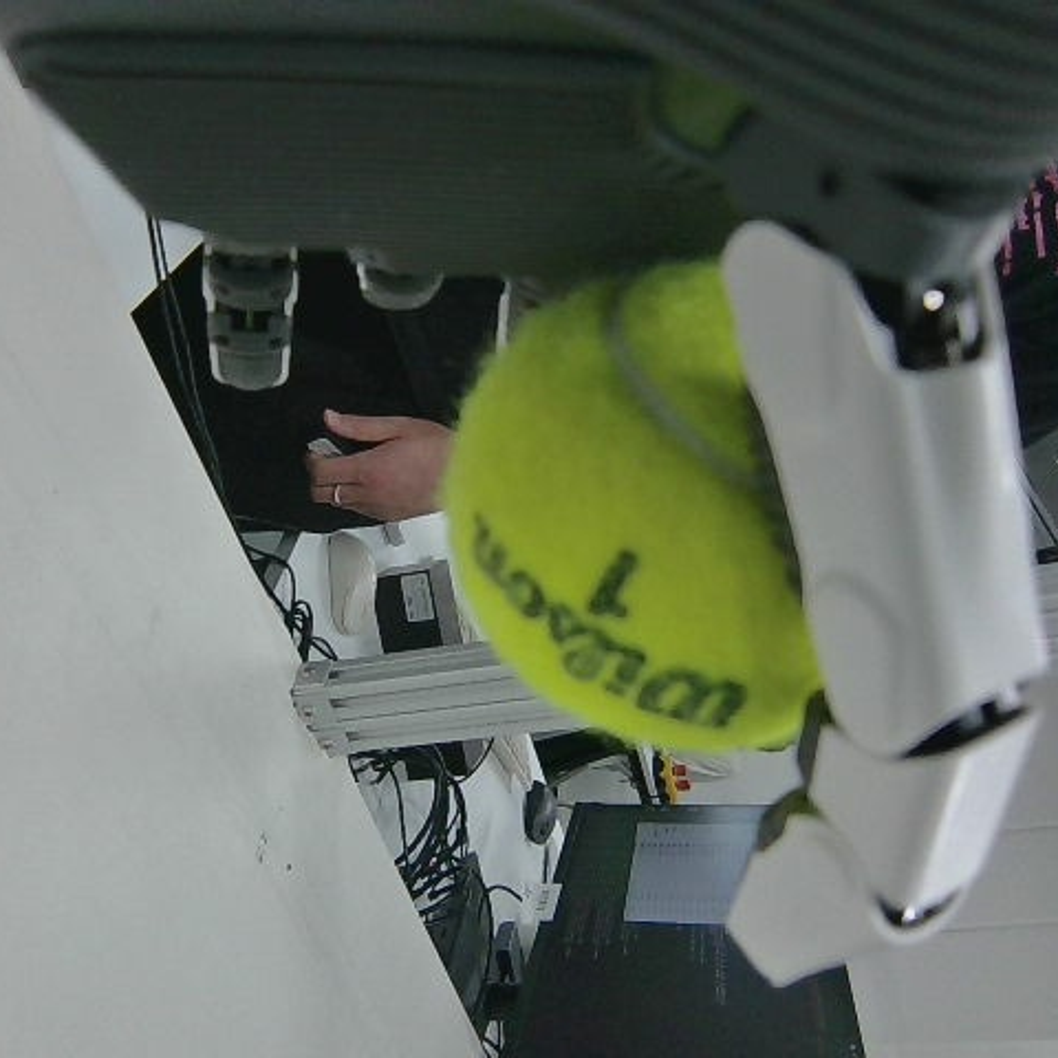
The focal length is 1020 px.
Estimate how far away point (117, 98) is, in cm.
8.0
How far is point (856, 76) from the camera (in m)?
0.061
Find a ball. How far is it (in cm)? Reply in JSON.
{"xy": [629, 519], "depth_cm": 10.6}
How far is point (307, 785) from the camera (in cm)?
70.8
